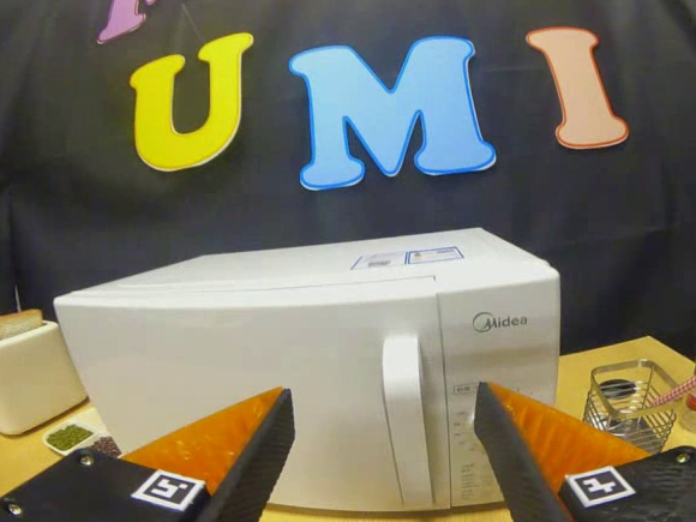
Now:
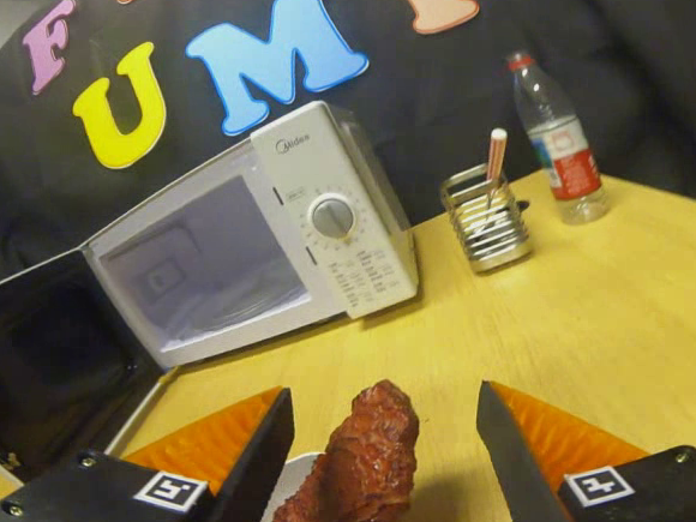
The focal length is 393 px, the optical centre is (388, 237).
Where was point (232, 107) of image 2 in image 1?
[320, 154]
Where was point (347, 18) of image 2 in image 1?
[487, 95]
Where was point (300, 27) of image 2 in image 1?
[433, 86]
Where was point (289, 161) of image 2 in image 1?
[480, 342]
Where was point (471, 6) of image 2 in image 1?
[621, 129]
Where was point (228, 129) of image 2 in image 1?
[307, 179]
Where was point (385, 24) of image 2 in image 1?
[526, 119]
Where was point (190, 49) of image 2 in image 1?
[295, 63]
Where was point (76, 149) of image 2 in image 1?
[116, 125]
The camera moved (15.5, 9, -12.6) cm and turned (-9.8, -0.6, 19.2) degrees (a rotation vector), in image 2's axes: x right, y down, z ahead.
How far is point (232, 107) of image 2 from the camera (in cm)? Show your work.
Same point in image 1: (320, 154)
Lens distortion: too large to triangulate
Estimated depth ≈ 76.5 cm
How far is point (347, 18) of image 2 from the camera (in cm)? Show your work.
Same point in image 1: (487, 95)
Lens distortion: too large to triangulate
Estimated depth ≈ 71.6 cm
